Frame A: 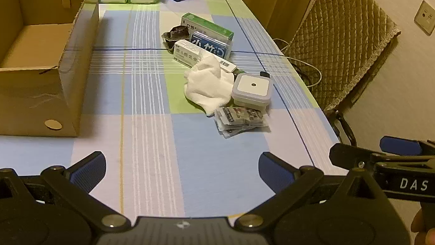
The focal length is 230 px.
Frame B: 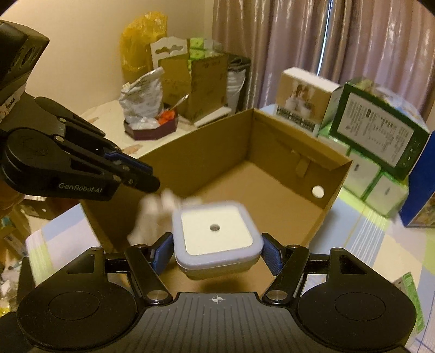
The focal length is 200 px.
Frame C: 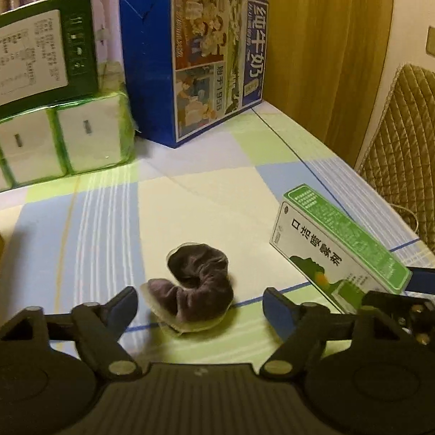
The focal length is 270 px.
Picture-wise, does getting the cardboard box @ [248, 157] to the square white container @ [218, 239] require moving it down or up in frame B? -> down
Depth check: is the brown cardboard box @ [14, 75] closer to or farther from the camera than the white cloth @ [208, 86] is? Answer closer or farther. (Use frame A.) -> closer
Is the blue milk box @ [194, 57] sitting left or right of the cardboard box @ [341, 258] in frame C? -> left
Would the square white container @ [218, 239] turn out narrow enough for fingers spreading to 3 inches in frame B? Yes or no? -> yes
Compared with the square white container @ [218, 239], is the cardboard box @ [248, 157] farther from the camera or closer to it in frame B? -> farther
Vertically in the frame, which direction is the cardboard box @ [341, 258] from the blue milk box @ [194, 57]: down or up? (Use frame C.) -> down
